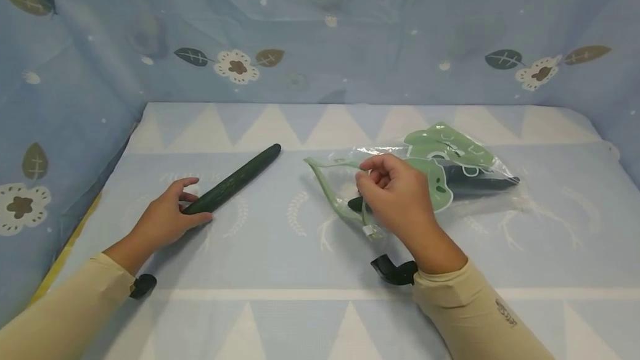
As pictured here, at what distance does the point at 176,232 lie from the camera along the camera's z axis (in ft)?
1.425

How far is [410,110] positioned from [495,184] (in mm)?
255

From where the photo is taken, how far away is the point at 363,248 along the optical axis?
1.571 ft

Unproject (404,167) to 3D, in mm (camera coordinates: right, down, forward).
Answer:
(102, -17, 355)

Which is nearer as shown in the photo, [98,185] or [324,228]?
[324,228]

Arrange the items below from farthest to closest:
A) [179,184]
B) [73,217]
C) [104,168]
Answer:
[104,168] > [73,217] > [179,184]

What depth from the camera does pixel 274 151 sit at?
1.946ft

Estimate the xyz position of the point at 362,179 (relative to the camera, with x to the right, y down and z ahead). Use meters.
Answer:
(0.056, -0.001, 0.383)

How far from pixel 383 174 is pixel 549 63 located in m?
0.466

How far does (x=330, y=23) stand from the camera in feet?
1.698

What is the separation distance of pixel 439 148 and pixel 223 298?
477 millimetres

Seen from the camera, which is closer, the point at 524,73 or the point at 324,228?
the point at 324,228

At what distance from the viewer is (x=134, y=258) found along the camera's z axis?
38.0 cm

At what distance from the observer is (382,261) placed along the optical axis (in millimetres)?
404

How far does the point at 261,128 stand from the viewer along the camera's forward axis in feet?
2.103

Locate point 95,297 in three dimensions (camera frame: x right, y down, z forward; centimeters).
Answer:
(-25.9, 15.0, 33.4)

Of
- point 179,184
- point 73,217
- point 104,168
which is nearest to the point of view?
point 179,184

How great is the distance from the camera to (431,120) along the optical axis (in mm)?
629

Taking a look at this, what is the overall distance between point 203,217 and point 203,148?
0.639 feet

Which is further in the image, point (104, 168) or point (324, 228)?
point (104, 168)

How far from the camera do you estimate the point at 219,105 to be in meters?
0.705

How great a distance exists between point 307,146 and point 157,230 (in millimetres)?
332

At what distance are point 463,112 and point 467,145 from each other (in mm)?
134
